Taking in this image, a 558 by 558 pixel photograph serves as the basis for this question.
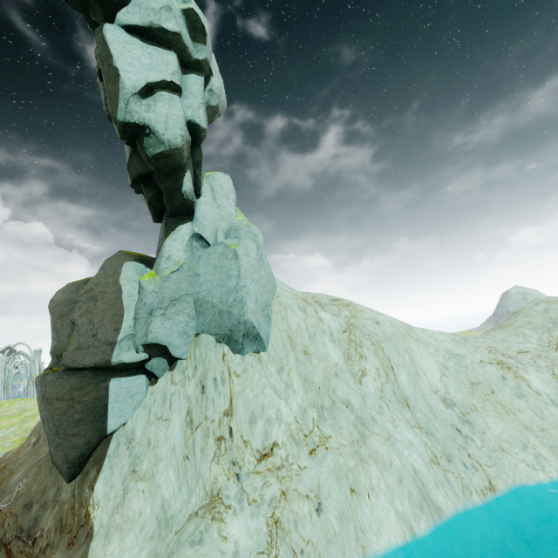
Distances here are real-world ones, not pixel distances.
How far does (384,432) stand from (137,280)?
48.4 ft

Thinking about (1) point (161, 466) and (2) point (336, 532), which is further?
(1) point (161, 466)

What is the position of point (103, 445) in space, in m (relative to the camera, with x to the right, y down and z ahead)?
(-8.82, 8.38, 14.00)

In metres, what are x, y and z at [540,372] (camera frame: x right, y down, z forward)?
(15.08, 5.41, 16.11)

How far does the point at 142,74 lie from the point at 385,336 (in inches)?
718

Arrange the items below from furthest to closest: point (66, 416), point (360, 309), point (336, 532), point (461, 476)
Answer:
point (360, 309) → point (66, 416) → point (461, 476) → point (336, 532)

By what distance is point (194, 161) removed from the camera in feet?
53.9

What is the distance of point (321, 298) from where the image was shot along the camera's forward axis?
19.2 meters

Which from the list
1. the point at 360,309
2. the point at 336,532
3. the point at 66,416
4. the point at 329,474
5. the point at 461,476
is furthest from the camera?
the point at 360,309

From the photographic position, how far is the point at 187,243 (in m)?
15.5

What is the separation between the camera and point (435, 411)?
47.9ft

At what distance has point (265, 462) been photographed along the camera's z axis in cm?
1224

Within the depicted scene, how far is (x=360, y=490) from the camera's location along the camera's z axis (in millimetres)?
10961

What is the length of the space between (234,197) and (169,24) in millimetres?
8878

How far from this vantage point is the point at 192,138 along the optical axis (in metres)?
14.6

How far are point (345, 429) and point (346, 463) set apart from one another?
142cm

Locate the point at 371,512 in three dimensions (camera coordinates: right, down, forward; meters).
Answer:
(3.53, 8.86, 10.59)

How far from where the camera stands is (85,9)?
43.9 feet

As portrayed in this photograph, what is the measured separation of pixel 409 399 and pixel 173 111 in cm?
1862

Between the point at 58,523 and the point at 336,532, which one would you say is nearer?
the point at 336,532

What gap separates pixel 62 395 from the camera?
13773 millimetres

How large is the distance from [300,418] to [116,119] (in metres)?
15.9
